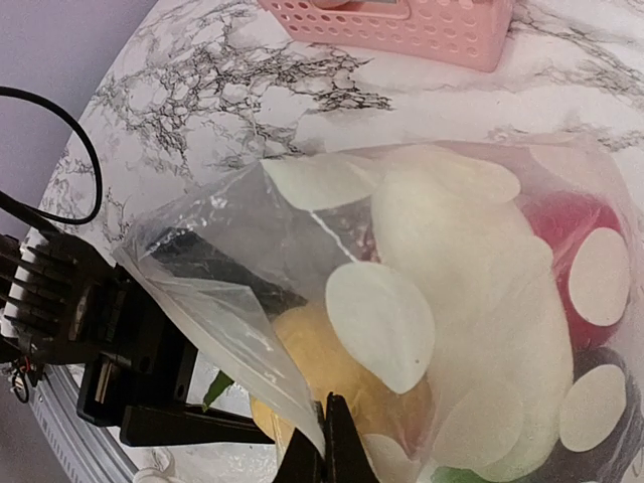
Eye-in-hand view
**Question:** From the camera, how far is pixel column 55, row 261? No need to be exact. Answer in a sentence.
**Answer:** The camera sees pixel column 55, row 261 at a depth of 7 cm.

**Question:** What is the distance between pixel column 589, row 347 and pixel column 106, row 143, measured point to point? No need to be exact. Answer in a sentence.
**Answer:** Taking depth into account, pixel column 589, row 347 and pixel column 106, row 143 are 55 cm apart.

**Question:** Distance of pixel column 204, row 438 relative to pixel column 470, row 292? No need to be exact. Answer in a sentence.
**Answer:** Going straight from pixel column 470, row 292 to pixel column 204, row 438 covers 14 cm.

